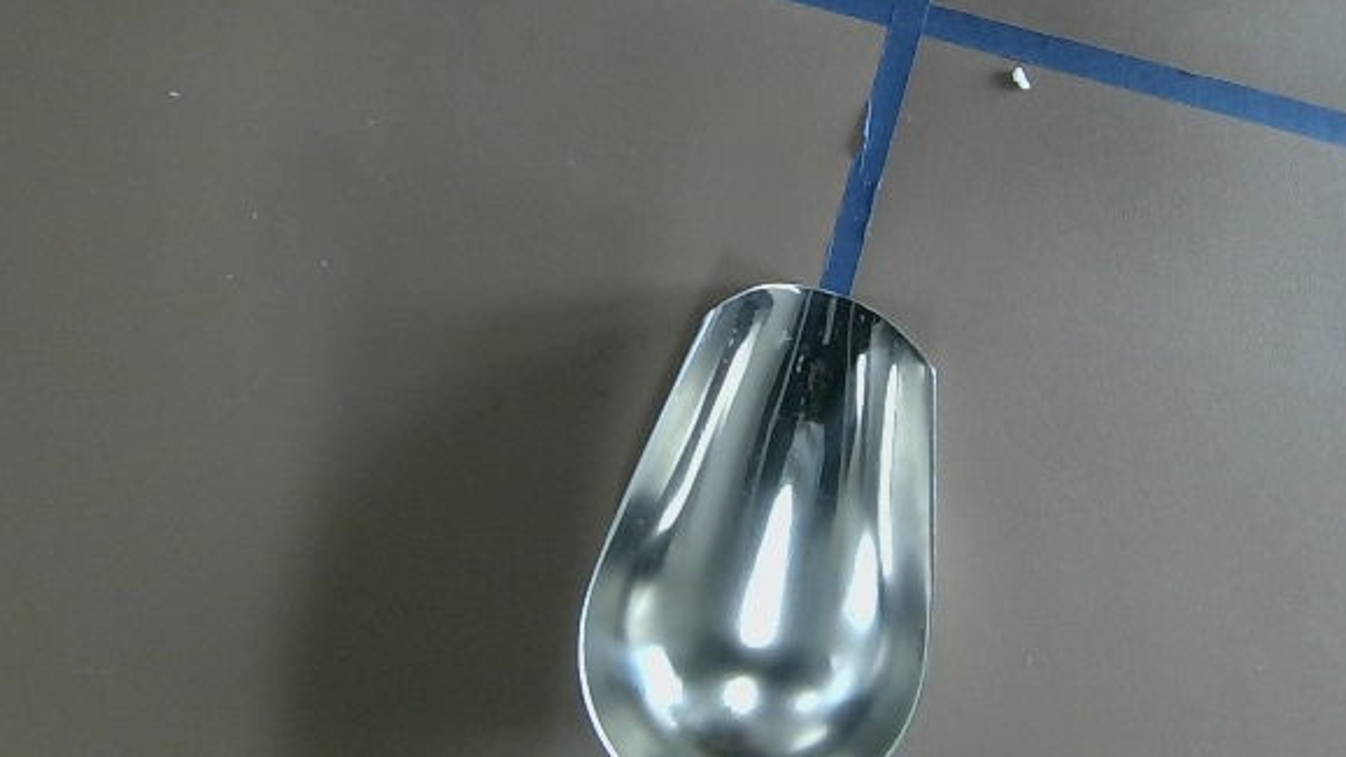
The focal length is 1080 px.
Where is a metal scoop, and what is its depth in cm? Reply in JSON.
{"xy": [755, 611], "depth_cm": 31.5}
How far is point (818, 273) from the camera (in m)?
0.339
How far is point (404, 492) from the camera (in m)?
0.339
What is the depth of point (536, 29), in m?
0.336
